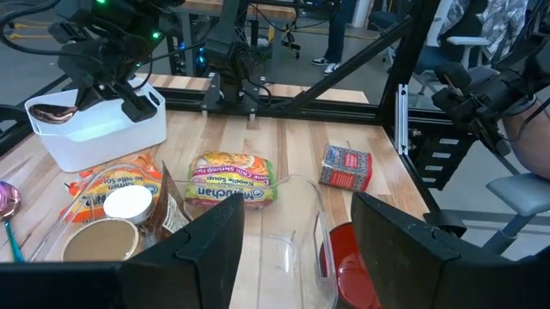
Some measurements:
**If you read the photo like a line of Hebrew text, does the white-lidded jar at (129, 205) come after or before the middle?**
after

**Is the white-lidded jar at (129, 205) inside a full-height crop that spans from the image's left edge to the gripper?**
yes

